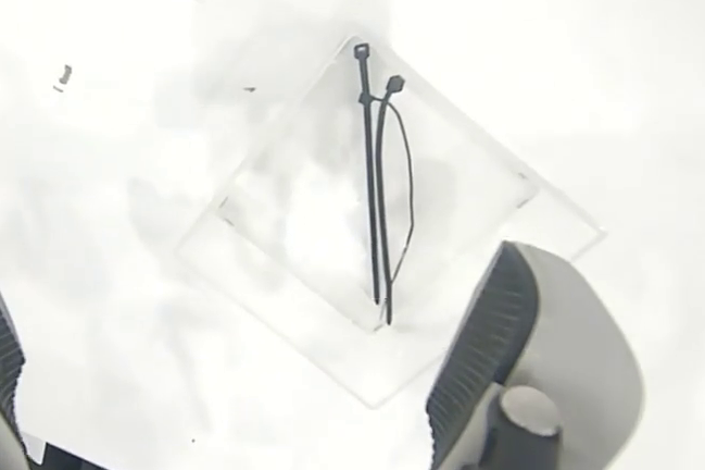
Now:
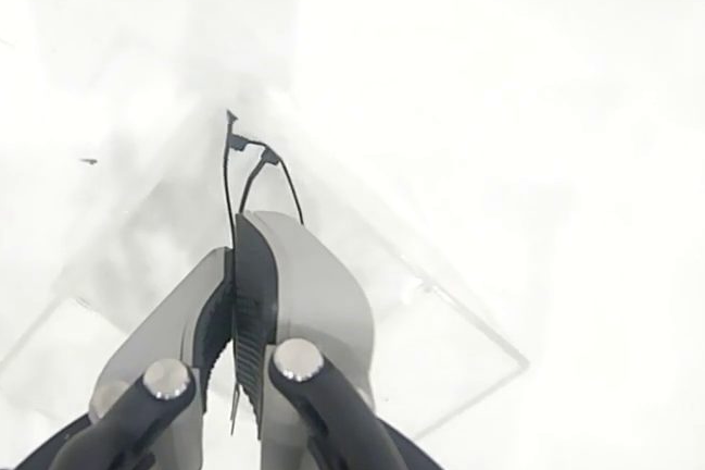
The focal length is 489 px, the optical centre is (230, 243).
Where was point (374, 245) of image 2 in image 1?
[483, 155]
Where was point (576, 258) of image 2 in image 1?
[685, 164]
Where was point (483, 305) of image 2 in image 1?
[590, 212]
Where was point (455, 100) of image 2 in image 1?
[561, 20]
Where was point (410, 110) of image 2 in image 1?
[518, 32]
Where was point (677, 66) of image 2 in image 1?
out of view
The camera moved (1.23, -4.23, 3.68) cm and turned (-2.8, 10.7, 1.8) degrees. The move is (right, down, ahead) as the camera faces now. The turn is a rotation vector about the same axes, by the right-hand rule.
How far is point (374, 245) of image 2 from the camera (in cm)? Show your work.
In image 1: (483, 155)
Lens distortion: small
With the camera's turn undone = (483, 155) rotated by (2.8, -10.7, -1.8) degrees = (375, 131)
Parallax in y = 131 - 245 = -114 px
Pixels from centre = 131 - 243 = -112 px
Depth = (focal length × move down - pixels from centre × move ahead) / parallax = (489 × (-4.23) - (-112) × 3.68) / (-114) = (-2068.47 - (-412.16)) / (-114) = -1656.31 / (-114) = 14.5 cm
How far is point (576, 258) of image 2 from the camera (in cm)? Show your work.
In image 1: (685, 164)
Lens distortion: small
With the camera's turn undone = (685, 164) rotated by (2.8, -10.7, -1.8) degrees = (539, 140)
Parallax in y = 140 - 258 = -118 px
Pixels from centre = 140 - 243 = -103 px
Depth = (focal length × move down - pixels from centre × move ahead) / parallax = (489 × (-4.23) - (-103) × 3.68) / (-118) = (-2068.47 - (-379.04)) / (-118) = -1689.43 / (-118) = 14.3 cm
